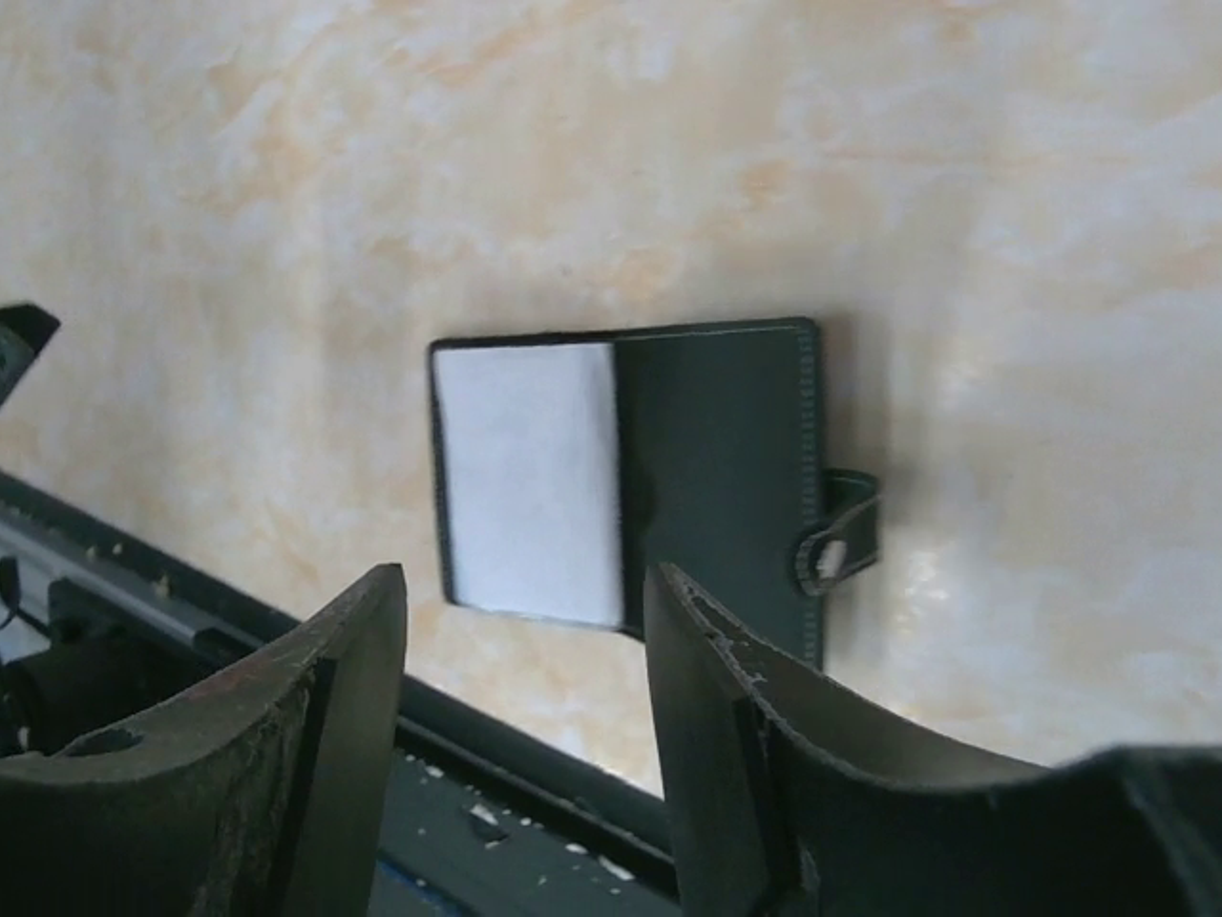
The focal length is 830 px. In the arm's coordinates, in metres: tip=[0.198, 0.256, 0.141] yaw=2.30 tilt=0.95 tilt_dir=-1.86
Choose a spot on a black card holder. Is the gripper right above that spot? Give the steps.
Black card holder: at (739, 511)
Going straight down, the gripper lands at: (758, 503)
Gap right in the picture ≈ -0.006 m
Gap up in the picture ≈ -0.004 m
Picture right, in the arm's axes = (cos(yaw), sin(yaw)) = (cos(2.30), sin(2.30)) = (-0.666, 0.746)
Picture up, in the arm's axes = (-sin(yaw), cos(yaw)) = (-0.746, -0.666)
Move = gap right × picture right + gap up × picture up = -0.006 × (-0.666, 0.746) + (-0.004) × (-0.746, -0.666) = (0.007, -0.002) m
Goal = tip + move = (0.198, 0.256) + (0.007, -0.002) = (0.205, 0.254) m
Length of the move = √(0.007² + (-0.002)²) = 0.007 m
Lined up (within 0.02 m)? 0.007 < 0.02, so yes
